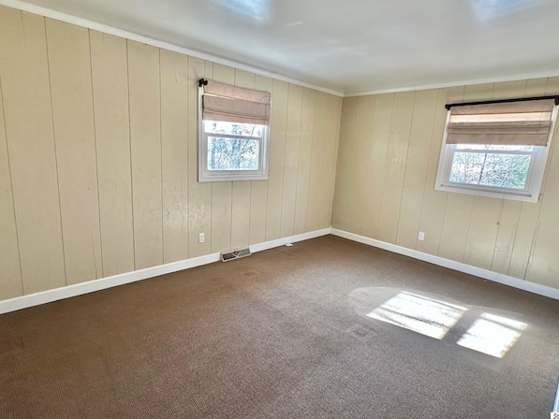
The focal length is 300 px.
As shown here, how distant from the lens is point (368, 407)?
5.70 feet

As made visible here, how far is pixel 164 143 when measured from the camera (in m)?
3.08

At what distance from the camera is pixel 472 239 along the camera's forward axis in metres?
3.78

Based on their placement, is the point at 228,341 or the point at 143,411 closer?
the point at 143,411

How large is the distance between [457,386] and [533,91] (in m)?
3.16

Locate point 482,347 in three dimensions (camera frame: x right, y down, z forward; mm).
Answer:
(1570, 1068, 2362)

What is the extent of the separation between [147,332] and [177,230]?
1.29 meters

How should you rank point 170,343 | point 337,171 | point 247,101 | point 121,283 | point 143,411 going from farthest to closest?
point 337,171 > point 247,101 > point 121,283 > point 170,343 > point 143,411

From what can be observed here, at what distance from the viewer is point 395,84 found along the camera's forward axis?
4.15 metres

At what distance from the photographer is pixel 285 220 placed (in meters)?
4.55

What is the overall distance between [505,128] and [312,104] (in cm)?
240

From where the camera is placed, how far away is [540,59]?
2.85 meters

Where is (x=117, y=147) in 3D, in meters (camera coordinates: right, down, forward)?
(-1.54, -0.59, 2.77)

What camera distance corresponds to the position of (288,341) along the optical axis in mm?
2281

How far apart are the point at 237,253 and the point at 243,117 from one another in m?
1.75

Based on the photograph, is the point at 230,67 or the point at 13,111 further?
the point at 230,67

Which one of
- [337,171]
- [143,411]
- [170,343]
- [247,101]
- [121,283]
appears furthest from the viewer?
[337,171]

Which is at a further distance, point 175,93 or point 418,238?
point 418,238

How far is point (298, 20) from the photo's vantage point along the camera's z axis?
7.36ft

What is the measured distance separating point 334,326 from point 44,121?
115 inches

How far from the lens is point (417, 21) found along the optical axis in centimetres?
218

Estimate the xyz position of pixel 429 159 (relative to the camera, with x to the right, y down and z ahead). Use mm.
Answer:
(2016, -679, 4056)

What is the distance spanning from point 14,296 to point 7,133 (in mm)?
1339
